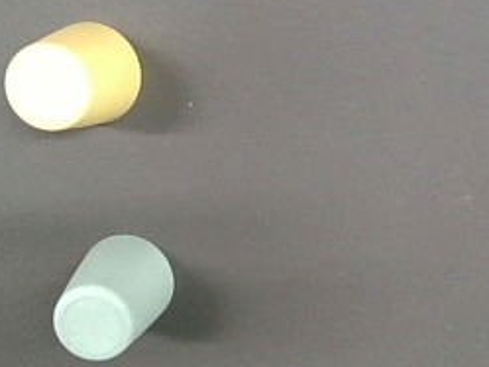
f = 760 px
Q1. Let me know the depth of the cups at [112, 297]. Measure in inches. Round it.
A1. About 20 in.

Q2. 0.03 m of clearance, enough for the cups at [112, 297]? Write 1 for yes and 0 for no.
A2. 0

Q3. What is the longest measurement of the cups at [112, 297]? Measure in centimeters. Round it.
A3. 10 cm, roughly.

